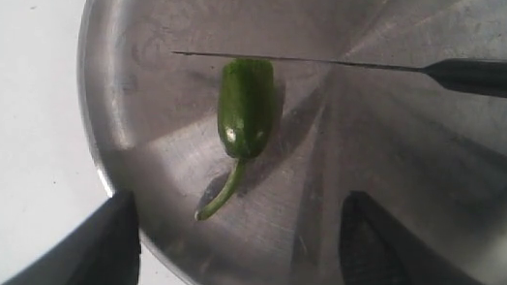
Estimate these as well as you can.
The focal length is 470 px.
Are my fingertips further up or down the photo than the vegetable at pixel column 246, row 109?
down
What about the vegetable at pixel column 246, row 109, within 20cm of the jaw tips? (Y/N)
Y
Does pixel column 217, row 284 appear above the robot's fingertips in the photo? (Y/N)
N
